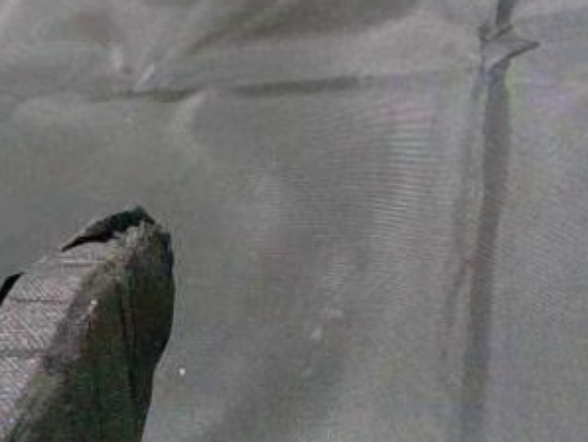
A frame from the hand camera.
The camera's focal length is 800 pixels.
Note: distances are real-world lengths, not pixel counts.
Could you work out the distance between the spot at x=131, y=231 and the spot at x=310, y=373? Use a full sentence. The 3D distance between the spot at x=131, y=231 and the spot at x=310, y=373 comes to 90 millimeters.
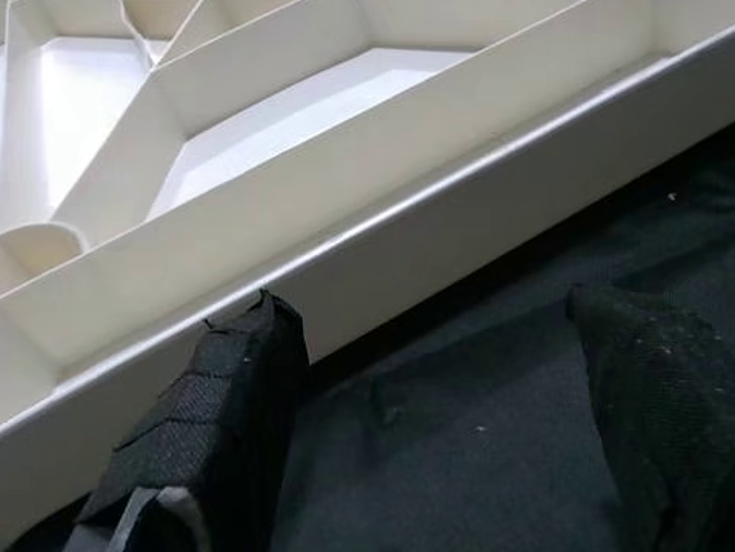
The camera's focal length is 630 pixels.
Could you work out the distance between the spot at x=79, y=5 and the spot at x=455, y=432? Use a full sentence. The 3D distance between the spot at x=79, y=5 and the spot at x=455, y=432 comes to 338 millimeters.
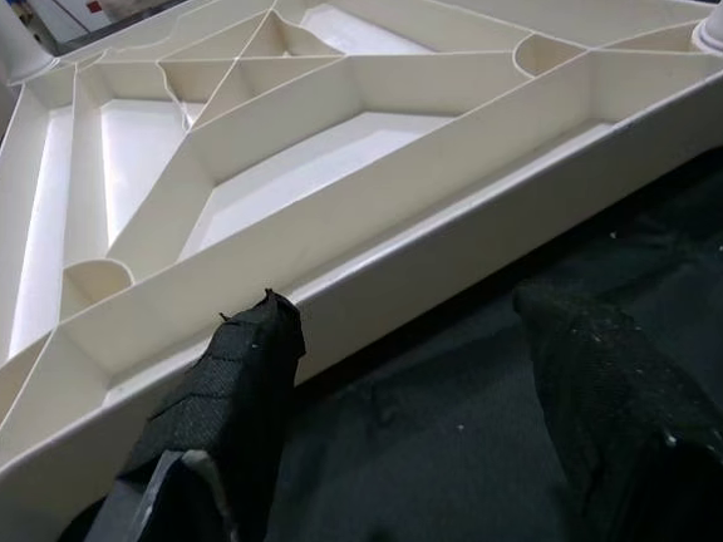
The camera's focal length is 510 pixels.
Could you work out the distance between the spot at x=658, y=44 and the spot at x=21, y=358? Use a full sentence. The 3D distance between the spot at x=658, y=44 and the spot at x=21, y=358 comes to 232 millimeters.
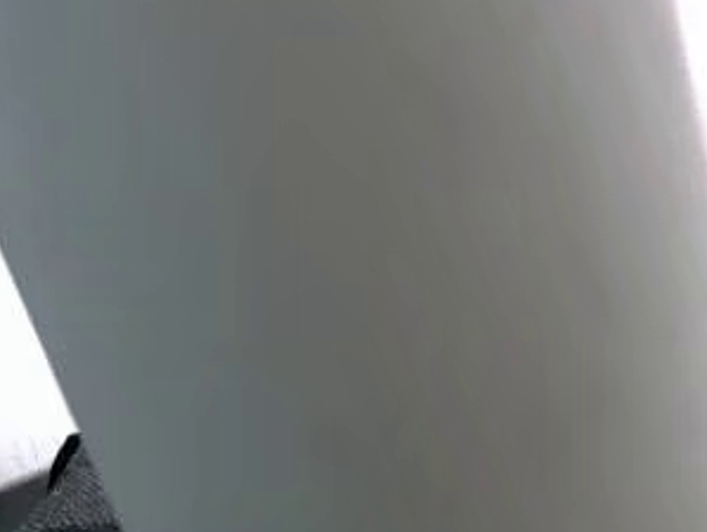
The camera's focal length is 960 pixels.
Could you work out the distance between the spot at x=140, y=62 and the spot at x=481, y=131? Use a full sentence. The 3D distance between the spot at x=140, y=62 and the spot at x=481, y=131 comes to 17 millimeters.
